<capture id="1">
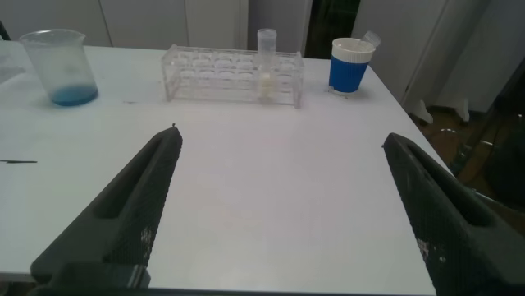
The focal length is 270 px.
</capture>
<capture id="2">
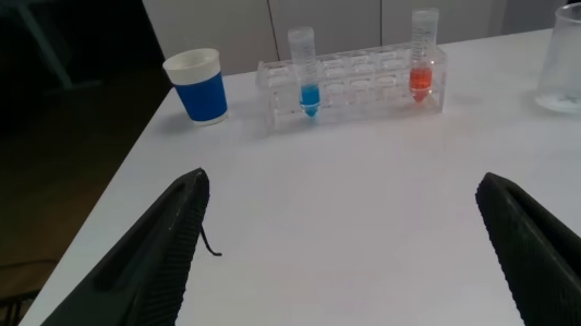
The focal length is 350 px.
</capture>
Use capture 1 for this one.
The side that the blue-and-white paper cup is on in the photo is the right.
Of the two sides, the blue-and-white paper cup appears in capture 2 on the left.
